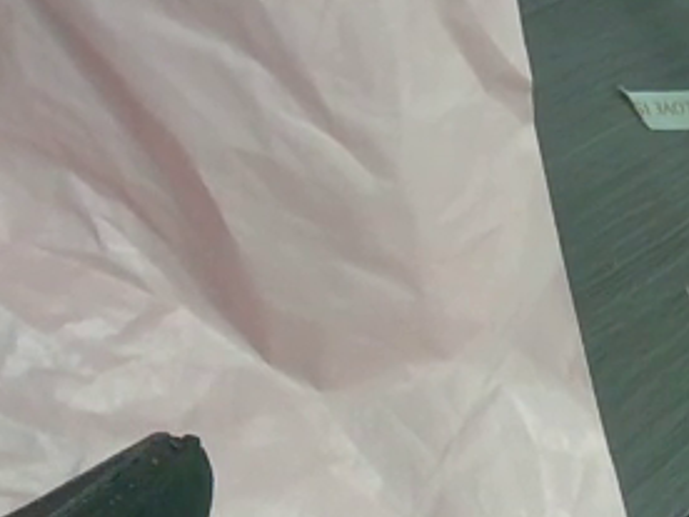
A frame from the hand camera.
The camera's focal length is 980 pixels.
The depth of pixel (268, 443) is 42 cm.
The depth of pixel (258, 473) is 41 cm.
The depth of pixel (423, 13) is 37 cm.
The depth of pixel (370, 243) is 41 cm.
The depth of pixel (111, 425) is 40 cm.
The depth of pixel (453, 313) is 43 cm.
